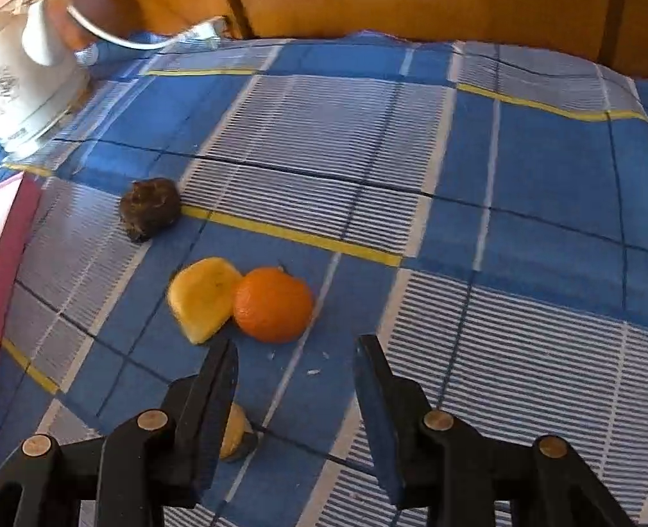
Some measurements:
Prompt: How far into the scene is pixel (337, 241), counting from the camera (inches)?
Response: 9.0 in, roughly.

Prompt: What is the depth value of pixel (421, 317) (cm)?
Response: Approximately 19.6 cm.

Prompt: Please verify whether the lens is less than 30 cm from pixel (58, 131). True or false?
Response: false

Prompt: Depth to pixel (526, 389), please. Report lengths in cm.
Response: Around 16.7 cm.

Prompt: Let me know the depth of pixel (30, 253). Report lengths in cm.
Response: It's roughly 27.0 cm from the lens.

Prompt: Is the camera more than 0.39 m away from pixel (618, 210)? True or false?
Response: false

